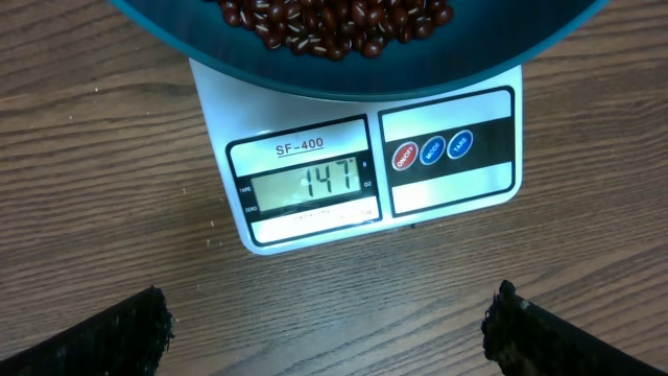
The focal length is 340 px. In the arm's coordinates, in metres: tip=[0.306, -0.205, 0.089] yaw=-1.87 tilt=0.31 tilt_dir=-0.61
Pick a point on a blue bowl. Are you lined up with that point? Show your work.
Blue bowl: at (499, 31)
Spot straight below the gripper: (319, 227)
Error right in the image ≈ 0.053 m
Error up in the image ≈ 0.080 m
Image right, in the arm's axes = (cos(yaw), sin(yaw)) = (cos(-1.87), sin(-1.87)) = (-0.295, -0.956)
Image up, in the arm's axes = (-sin(yaw), cos(yaw)) = (0.956, -0.295)
Move = error right · image right + error up · image up = 0.053 · (-0.295, -0.956) + 0.080 · (0.956, -0.295) = (0.061, -0.074) m
New position = tip + move = (0.306, -0.205) + (0.061, -0.074) = (0.367, -0.279) m
Length of the move = √(0.061² + (-0.074)²) = 0.096 m
Lined up (within 0.02 m)? 0.096 ≥ 0.02, so no
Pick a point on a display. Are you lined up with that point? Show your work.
Display: at (316, 182)
Spot straight below the gripper: (319, 227)
Error right in the image ≈ -0.001 m
Error up in the image ≈ 0.024 m
Image right, in the arm's axes = (cos(yaw), sin(yaw)) = (cos(-1.87), sin(-1.87)) = (-0.295, -0.956)
Image up, in the arm's axes = (-sin(yaw), cos(yaw)) = (0.956, -0.295)
Move = error right · image right + error up · image up = -0.001 · (-0.295, -0.956) + 0.024 · (0.956, -0.295) = (0.023, -0.006) m
New position = tip + move = (0.306, -0.205) + (0.023, -0.006) = (0.329, -0.211) m
Length of the move = √(0.023² + (-0.006)²) = 0.024 m
Lined up (within 0.02 m)? 0.024 ≥ 0.02, so no
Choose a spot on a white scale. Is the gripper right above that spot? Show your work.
White scale: at (341, 170)
Spot straight below the gripper: (319, 227)
Error right in the image ≈ 0.012 m
Error up in the image ≈ 0.030 m
Image right, in the arm's axes = (cos(yaw), sin(yaw)) = (cos(-1.87), sin(-1.87)) = (-0.295, -0.956)
Image up, in the arm's axes = (-sin(yaw), cos(yaw)) = (0.956, -0.295)
Move = error right · image right + error up · image up = 0.012 · (-0.295, -0.956) + 0.030 · (0.956, -0.295) = (0.025, -0.020) m
New position = tip + move = (0.306, -0.205) + (0.025, -0.020) = (0.331, -0.225) m
Length of the move = √(0.025² + (-0.020)²) = 0.032 m
Lined up (within 0.02 m)? 0.032 ≥ 0.02, so no
